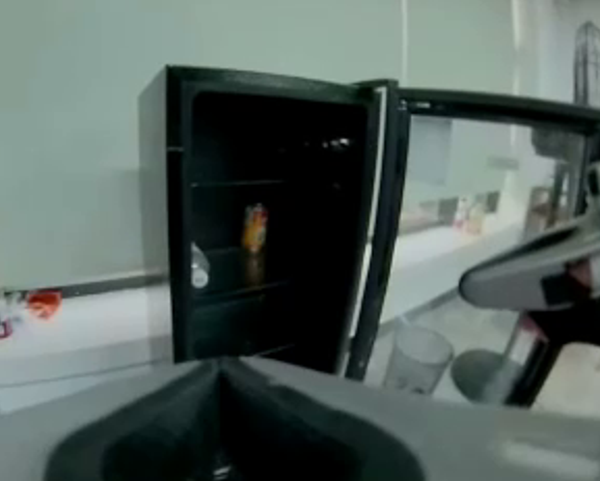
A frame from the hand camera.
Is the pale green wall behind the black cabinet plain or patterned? plain, with no pattern
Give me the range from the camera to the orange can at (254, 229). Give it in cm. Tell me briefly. Around 75.5cm.
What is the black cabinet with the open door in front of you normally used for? keeping drinks and food cold
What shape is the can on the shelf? It is a cylinder standing upright.
